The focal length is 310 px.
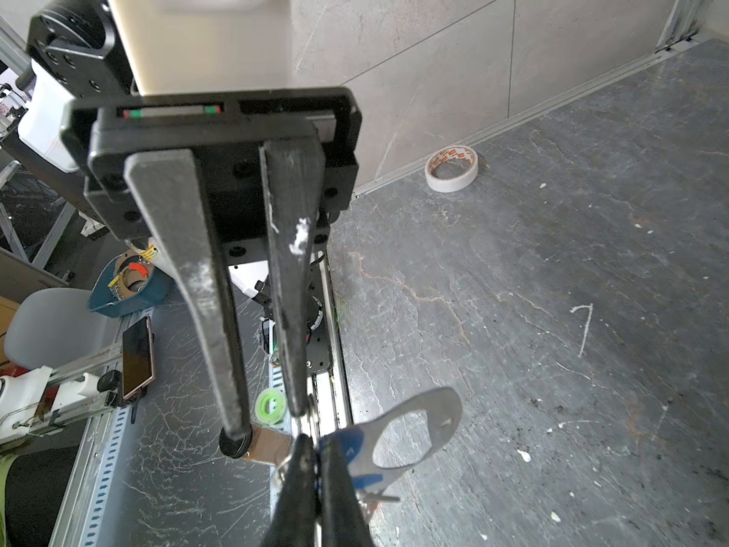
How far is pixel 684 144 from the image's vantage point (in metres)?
0.51

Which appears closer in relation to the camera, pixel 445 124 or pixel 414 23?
pixel 414 23

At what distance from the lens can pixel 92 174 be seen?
0.273 ft

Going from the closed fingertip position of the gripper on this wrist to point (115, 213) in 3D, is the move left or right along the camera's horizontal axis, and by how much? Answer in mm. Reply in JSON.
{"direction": "left", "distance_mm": 77}

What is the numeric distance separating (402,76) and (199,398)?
0.67 m

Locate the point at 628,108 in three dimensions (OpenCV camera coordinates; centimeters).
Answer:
(42.1, -25.1, 57.0)

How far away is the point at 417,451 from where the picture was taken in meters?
0.40

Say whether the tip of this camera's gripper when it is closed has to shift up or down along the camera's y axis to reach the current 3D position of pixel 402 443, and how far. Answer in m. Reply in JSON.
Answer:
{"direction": "down", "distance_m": 0.155}

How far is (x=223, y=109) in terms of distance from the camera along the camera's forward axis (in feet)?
0.32

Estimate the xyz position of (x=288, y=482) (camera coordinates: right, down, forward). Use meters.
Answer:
(-0.019, 0.047, 0.071)

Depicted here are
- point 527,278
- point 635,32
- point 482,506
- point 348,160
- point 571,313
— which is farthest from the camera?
point 635,32

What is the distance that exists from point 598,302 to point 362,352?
310 mm

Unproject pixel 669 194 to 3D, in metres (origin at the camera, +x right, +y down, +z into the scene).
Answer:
(0.399, -0.098, 0.476)

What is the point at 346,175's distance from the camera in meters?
0.13

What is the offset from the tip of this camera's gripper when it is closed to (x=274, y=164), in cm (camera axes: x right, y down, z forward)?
(-1.3, -8.2, -0.2)

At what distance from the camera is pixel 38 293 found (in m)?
0.82

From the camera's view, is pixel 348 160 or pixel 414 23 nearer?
pixel 348 160

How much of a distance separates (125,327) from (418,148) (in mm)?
816

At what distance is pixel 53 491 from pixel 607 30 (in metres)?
1.36

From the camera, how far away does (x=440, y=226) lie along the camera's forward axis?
562mm

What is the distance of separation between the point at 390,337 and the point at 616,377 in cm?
25.9

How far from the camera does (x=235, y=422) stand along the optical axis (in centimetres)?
8.0

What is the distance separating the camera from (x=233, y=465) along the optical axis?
0.45 meters

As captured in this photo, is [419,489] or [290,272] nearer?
[290,272]

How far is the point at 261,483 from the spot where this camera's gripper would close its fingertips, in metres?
0.42

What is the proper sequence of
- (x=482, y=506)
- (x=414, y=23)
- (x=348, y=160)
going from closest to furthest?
(x=348, y=160) < (x=482, y=506) < (x=414, y=23)

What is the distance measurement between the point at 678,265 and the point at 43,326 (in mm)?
1395
